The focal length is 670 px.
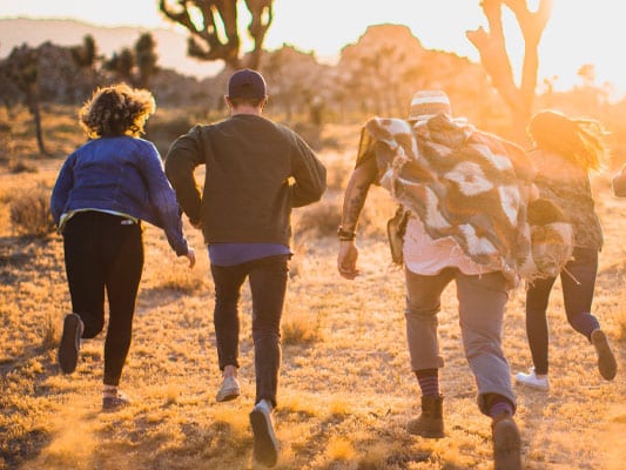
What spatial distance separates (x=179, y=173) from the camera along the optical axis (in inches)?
136

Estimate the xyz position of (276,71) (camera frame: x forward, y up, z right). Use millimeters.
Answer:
(64476, 15800, -3490)

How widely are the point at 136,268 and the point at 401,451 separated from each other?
181cm

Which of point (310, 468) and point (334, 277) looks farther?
point (334, 277)

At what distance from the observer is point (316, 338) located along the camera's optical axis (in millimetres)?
5992

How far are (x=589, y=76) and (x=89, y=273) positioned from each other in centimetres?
5537

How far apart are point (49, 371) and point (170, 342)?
3.75 ft

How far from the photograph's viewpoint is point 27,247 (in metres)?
9.33

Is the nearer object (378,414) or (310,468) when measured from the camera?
(310,468)

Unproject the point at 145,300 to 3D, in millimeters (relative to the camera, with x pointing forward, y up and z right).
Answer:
(7472, -721, -1852)

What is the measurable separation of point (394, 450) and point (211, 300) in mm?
4403

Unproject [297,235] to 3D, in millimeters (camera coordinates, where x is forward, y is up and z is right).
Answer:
(11367, -10, -257)

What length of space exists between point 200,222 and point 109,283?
677 millimetres

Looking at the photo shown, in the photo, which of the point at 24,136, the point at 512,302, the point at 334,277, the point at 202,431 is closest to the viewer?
the point at 202,431

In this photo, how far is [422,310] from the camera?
3.31 m

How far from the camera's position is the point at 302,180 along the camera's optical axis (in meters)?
3.68

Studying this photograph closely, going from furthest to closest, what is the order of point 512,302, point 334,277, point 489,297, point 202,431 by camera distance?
point 334,277 → point 512,302 → point 202,431 → point 489,297

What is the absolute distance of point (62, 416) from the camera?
13.3ft

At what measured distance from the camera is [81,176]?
3859 mm

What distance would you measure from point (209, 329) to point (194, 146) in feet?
10.8

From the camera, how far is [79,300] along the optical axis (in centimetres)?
385

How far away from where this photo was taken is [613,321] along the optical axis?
6.04m
